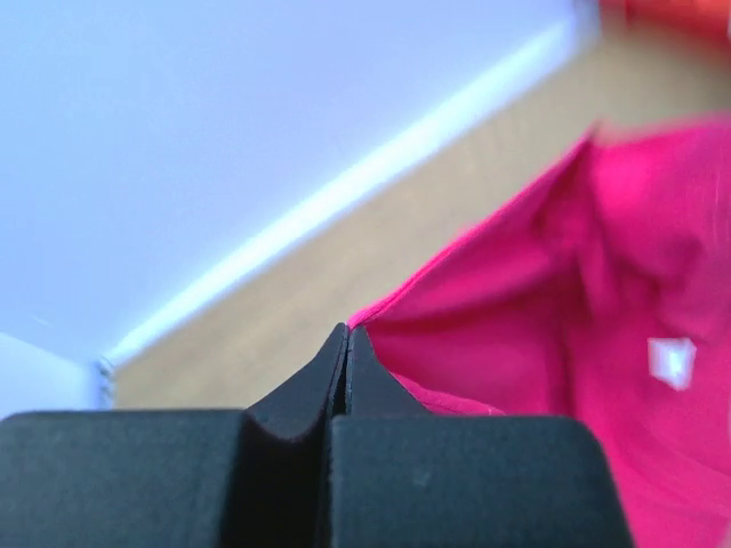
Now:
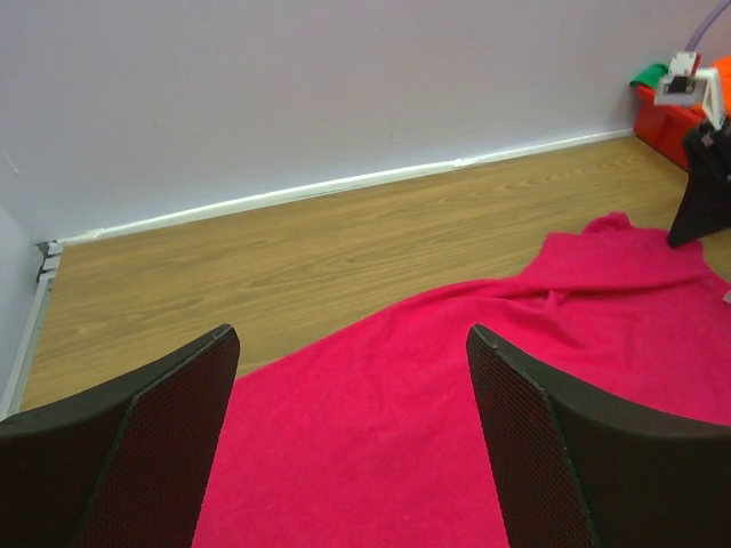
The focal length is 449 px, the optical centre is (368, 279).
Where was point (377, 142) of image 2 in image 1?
[336, 169]
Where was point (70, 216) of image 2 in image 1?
[112, 339]
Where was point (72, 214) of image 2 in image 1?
[113, 336]
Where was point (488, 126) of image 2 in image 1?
[440, 103]
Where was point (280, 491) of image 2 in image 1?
out of view
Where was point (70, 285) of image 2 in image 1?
[128, 402]
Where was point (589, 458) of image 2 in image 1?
on the gripper
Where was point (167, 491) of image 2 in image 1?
on the gripper
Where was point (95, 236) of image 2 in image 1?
[137, 347]
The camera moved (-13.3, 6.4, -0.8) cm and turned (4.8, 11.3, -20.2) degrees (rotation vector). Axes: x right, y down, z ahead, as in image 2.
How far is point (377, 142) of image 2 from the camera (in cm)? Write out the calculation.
Match in image 1: (336, 169)
Lens distortion: small
Without the rotation = (336, 169) rotated by (-4.8, -11.3, 20.2) degrees = (282, 185)
Parallax in x = 282 - 377 = -95 px
Pixels from centre = 282 - 368 = -86 px
Depth = (focal length · move right - pixels from centre · move ahead) / parallax = (449 · (-13.3) - (-86) · (-0.8)) / (-95) = (-5971.7 - 68.8) / (-95) = -6040.5 / (-95) = 63.6 cm
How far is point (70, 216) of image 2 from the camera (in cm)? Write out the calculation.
Match in image 1: (112, 339)
Lens distortion: small
Without the rotation = (112, 339) rotated by (-4.8, -11.3, 20.2) degrees = (-36, 264)
Parallax in x = -36 - 70 = -106 px
Pixels from centre = -36 - 368 = -404 px
Depth = (focal length · move right - pixels from centre · move ahead) / parallax = (449 · (-13.3) - (-404) · (-0.8)) / (-106) = (-5971.7 - 323.2) / (-106) = -6294.9 / (-106) = 59.4 cm
